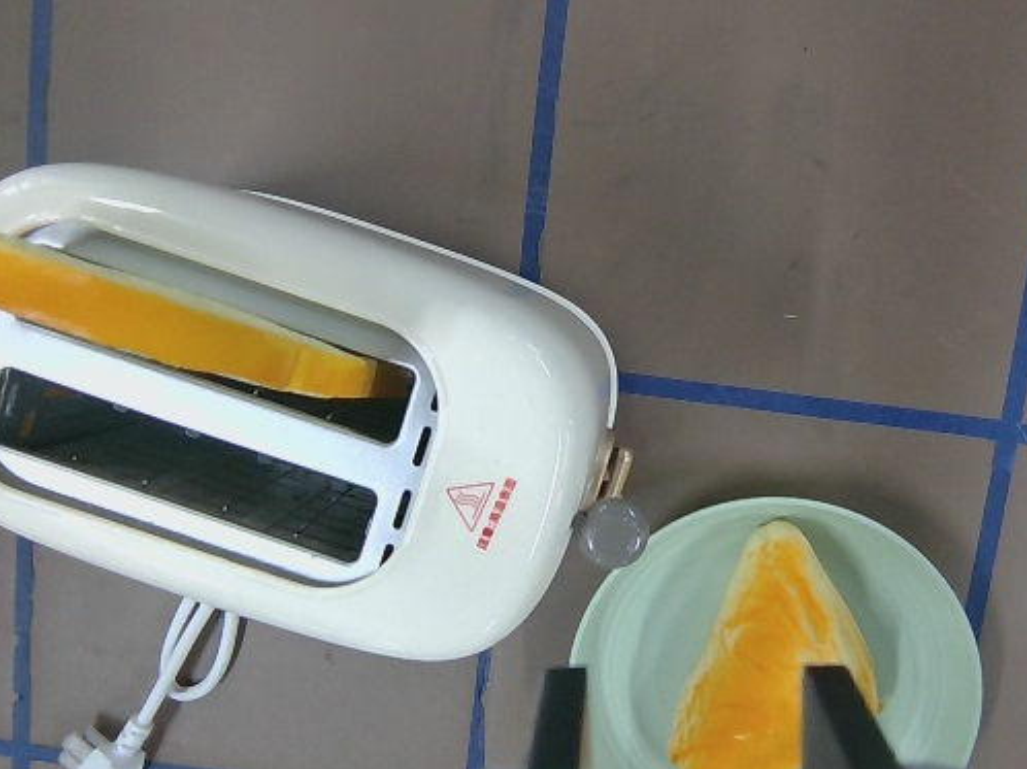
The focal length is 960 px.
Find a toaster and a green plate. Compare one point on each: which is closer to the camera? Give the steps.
Toaster: pixel (401, 526), depth ≈ 31.4 cm
Green plate: pixel (644, 629), depth ≈ 48.1 cm
Depths: 31.4 < 48.1
Closer: toaster
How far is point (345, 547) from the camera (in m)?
0.32
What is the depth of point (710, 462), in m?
0.47
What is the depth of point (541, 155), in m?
0.45
